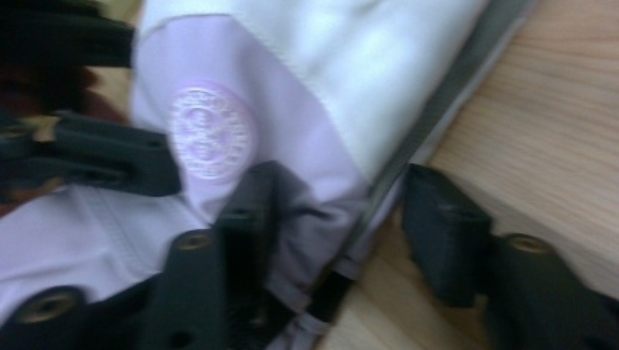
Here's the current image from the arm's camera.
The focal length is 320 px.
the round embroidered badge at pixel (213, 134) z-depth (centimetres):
9.0
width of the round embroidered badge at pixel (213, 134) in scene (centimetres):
2.4
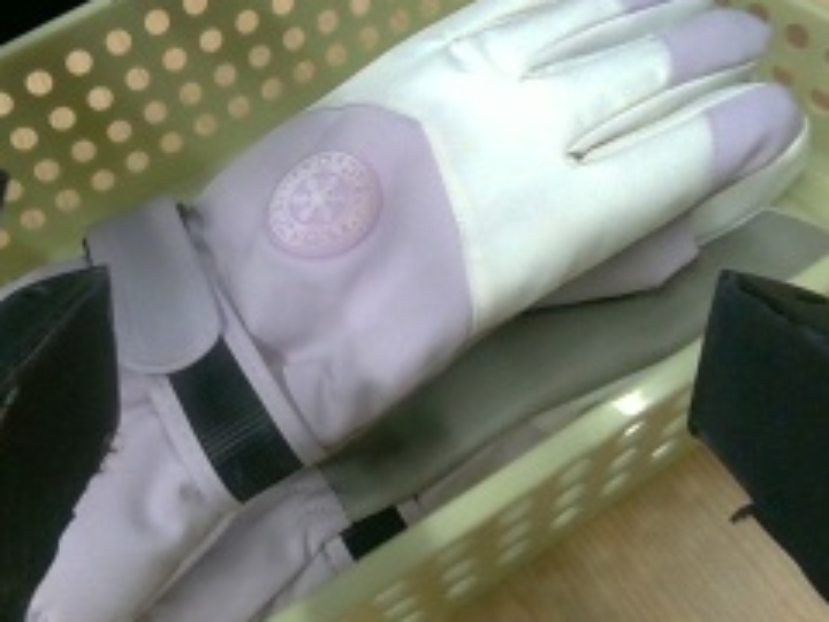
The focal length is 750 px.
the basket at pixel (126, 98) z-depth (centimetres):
27.0
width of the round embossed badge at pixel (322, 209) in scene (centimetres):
2.8
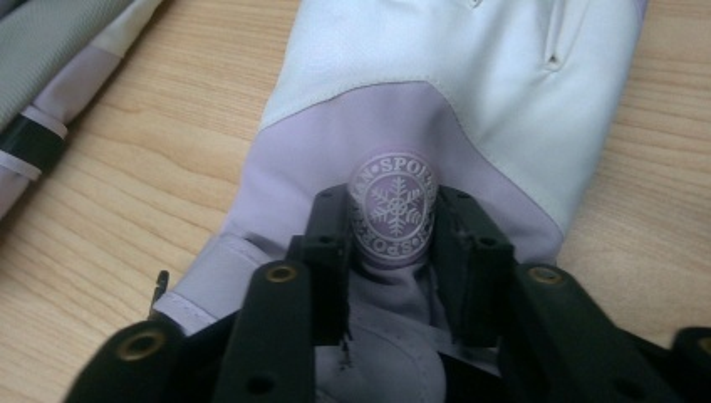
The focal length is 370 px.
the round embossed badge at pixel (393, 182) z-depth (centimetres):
8.3
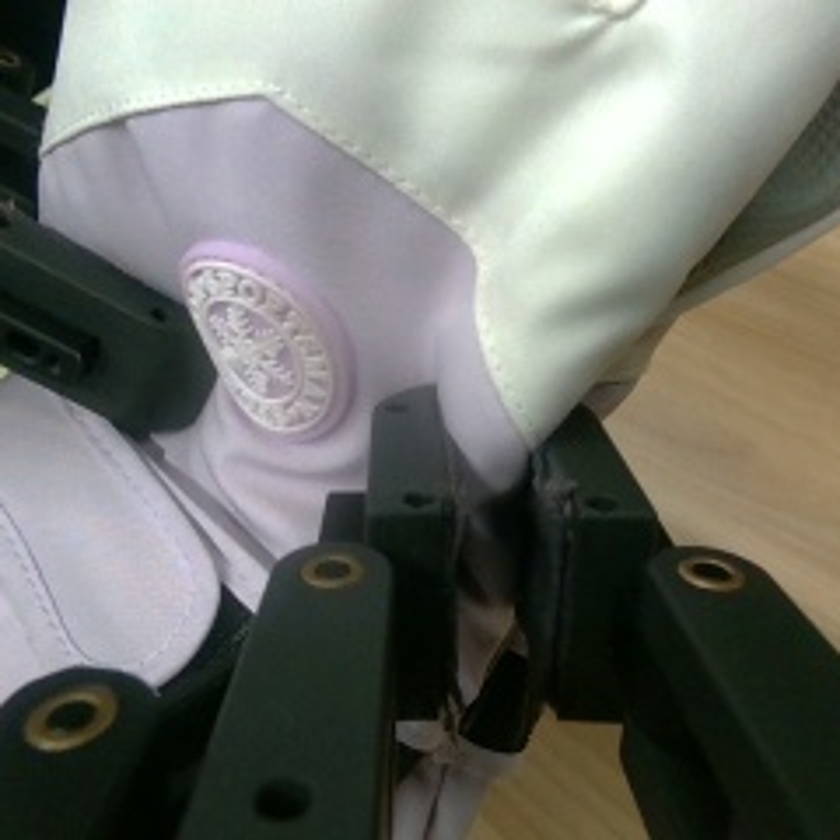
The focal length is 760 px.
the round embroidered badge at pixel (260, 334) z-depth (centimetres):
9.3
